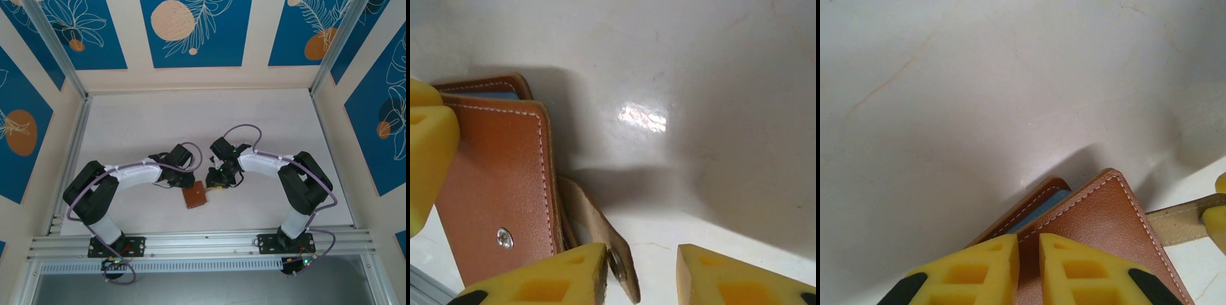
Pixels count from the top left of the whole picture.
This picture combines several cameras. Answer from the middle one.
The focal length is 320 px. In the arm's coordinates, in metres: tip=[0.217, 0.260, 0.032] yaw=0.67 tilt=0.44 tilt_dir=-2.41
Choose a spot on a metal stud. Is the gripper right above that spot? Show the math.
Metal stud: pixel (505, 238)
Going straight down, the gripper lands at: (666, 217)
Offset right in the image ≈ -0.061 m
Offset up in the image ≈ -0.018 m
Image right, in the arm's axes = (cos(yaw), sin(yaw)) = (cos(0.67), sin(0.67)) = (0.784, 0.621)
Image up, in the arm's axes = (-sin(yaw), cos(yaw)) = (-0.621, 0.784)
Move = offset right × image right + offset up × image up = -0.061 × (0.784, 0.621) + (-0.018) × (-0.621, 0.784) = (-0.037, -0.052) m
Goal = tip + move = (0.217, 0.260) + (-0.037, -0.052) = (0.180, 0.208) m
Distance to move = √((-0.037)² + (-0.052)²) = 0.064 m
Lined up (within 0.02 m)? 0.064 ≥ 0.02, so no
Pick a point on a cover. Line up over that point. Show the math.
Cover: pixel (495, 169)
Going straight down, the gripper lands at: (666, 217)
Offset right in the image ≈ -0.058 m
Offset up in the image ≈ 0.013 m
Image right, in the arm's axes = (cos(yaw), sin(yaw)) = (cos(0.67), sin(0.67)) = (0.784, 0.621)
Image up, in the arm's axes = (-sin(yaw), cos(yaw)) = (-0.621, 0.784)
Move = offset right × image right + offset up × image up = -0.058 × (0.784, 0.621) + 0.013 × (-0.621, 0.784) = (-0.054, -0.026) m
Goal = tip + move = (0.217, 0.260) + (-0.054, -0.026) = (0.163, 0.234) m
Distance to move = √((-0.054)² + (-0.026)²) = 0.060 m
Lined up to begin with (within 0.02 m)? 0.060 ≥ 0.02, so no
